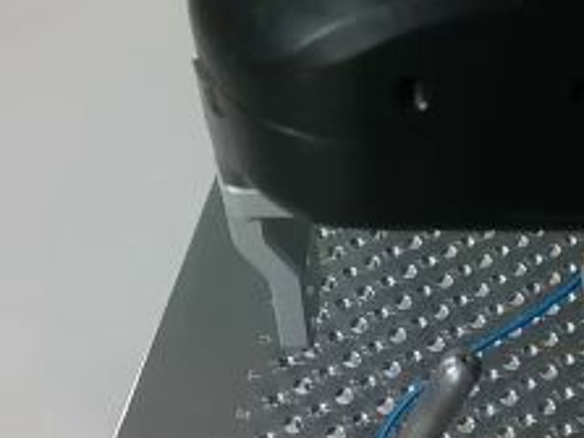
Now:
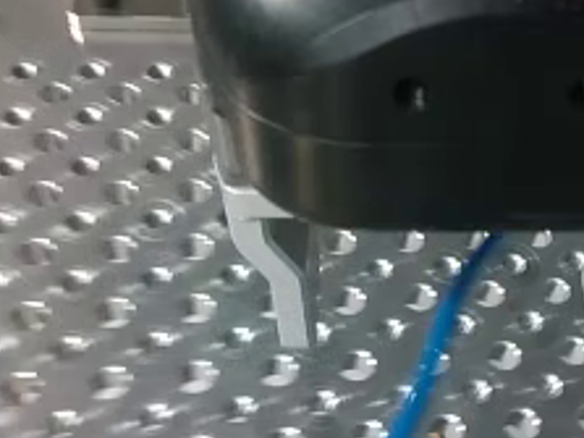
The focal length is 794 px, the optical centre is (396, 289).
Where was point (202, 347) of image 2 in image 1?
[413, 259]
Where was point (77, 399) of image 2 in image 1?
[357, 264]
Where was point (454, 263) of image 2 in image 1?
[540, 258]
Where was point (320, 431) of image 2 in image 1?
[456, 310]
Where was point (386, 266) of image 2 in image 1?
[506, 249]
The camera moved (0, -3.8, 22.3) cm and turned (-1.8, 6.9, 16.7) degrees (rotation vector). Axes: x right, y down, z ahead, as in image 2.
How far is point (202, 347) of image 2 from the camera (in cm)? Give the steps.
In image 1: (413, 259)
Lens distortion: small
Corrected for the turn = (413, 259) rotated by (1.8, -6.9, -16.7) degrees = (305, 244)
Parallax in x = 305 - 202 = 103 px
Pixels from centre = 305 - 396 = -91 px
Depth = (focal length · move right - pixels from centre · move ahead) / parallax = (794 · 0 - (-91) · 22.3) / 103 = (0 - (-2029.3)) / 103 = 2029.3 / 103 = 19.7 cm
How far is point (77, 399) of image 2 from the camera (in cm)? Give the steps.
In image 1: (357, 264)
Lens distortion: small
Corrected for the turn = (357, 264) rotated by (1.8, -6.9, -16.7) degrees = (252, 265)
Parallax in x = 252 - 77 = 175 px
Pixels from centre = 252 - 396 = -144 px
Depth = (focal length · move right - pixels from centre · move ahead) / parallax = (794 · 0 - (-144) · 22.3) / 175 = (0 - (-3211.2)) / 175 = 3211.2 / 175 = 18.3 cm
